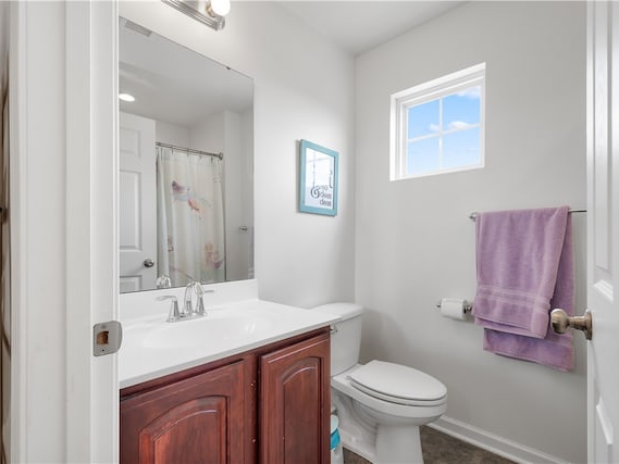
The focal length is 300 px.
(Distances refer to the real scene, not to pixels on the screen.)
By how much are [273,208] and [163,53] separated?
85 centimetres

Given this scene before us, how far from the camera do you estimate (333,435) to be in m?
1.42

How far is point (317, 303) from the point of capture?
1.94 meters

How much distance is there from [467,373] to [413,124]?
161cm

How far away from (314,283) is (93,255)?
1.51m

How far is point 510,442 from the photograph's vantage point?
5.13 feet

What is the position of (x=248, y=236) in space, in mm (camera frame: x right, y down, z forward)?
(-314, 22, 1587)

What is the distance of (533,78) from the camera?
151 centimetres

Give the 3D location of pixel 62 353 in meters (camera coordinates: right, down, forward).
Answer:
(-0.39, 0.19, 0.49)

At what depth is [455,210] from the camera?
177 cm

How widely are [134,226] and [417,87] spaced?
70.9 inches

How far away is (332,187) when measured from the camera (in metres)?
2.04

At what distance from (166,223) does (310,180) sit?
2.90 feet

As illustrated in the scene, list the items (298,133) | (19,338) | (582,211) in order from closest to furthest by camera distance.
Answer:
(19,338)
(582,211)
(298,133)

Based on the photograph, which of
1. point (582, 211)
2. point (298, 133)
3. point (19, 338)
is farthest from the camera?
point (298, 133)

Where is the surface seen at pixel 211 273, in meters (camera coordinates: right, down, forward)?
(-0.46, 0.20, 1.45)

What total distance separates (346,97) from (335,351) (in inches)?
67.5

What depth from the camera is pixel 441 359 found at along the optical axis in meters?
1.82

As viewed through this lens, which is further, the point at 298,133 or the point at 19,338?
the point at 298,133

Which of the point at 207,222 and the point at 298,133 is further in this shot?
the point at 298,133

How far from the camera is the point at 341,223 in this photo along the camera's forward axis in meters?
2.14

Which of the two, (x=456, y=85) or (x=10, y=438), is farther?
(x=456, y=85)

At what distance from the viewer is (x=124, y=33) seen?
3.89 feet
